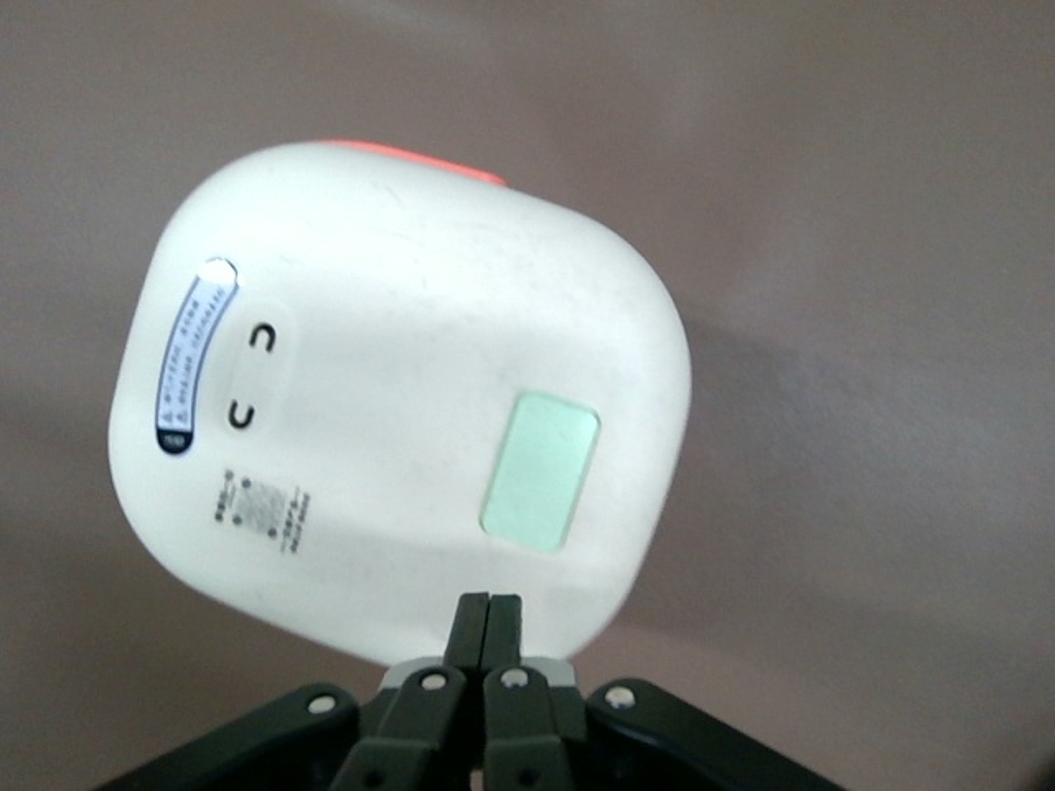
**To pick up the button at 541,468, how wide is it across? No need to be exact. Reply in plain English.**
Measured across, the button at 541,468 comes to 27 millimetres.

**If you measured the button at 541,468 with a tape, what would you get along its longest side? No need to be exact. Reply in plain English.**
The span of the button at 541,468 along its longest direction is 48 millimetres.

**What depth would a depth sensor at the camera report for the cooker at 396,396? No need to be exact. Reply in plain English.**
The camera is separated from the cooker at 396,396 by 198 millimetres.

